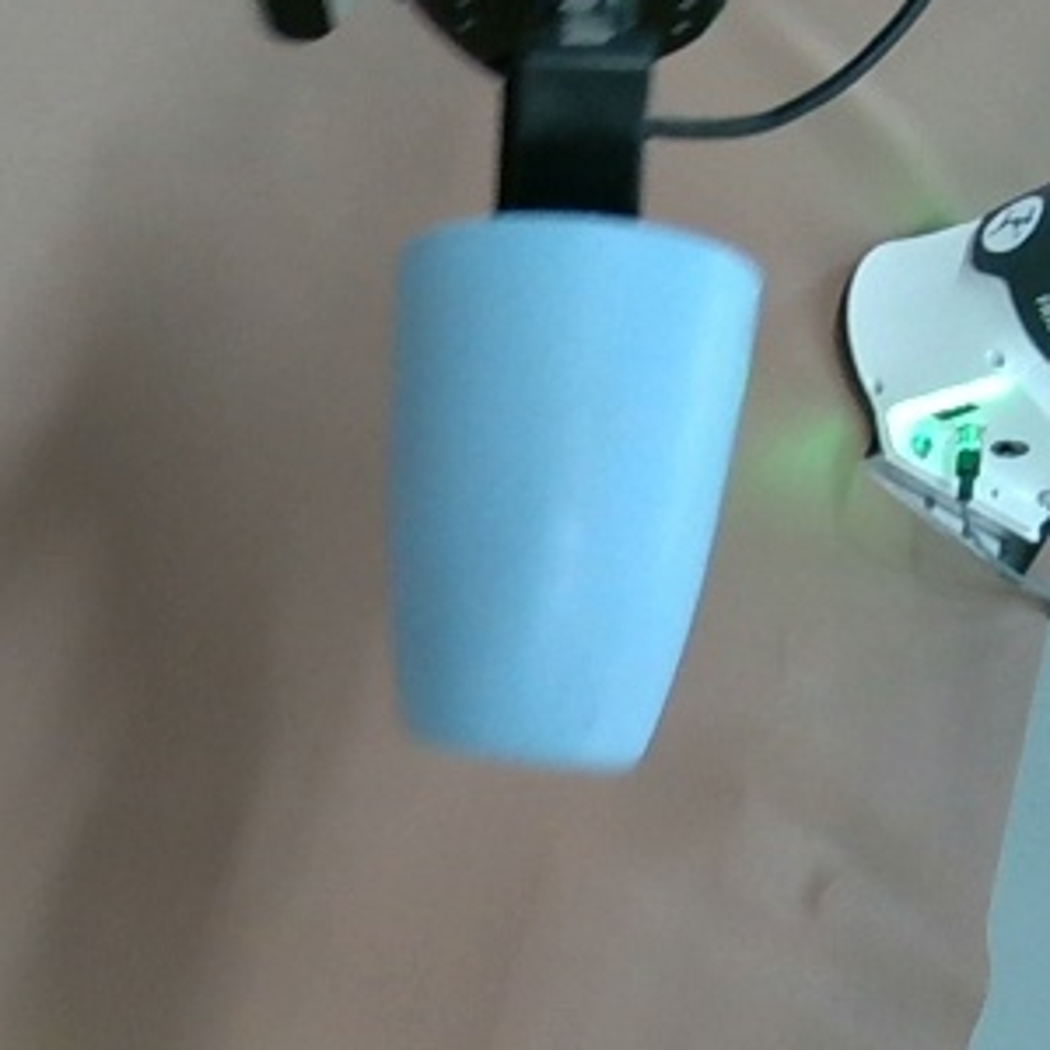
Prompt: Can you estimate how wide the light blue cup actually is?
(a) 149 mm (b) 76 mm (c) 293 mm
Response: (b) 76 mm

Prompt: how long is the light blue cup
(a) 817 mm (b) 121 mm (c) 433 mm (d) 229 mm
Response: (b) 121 mm

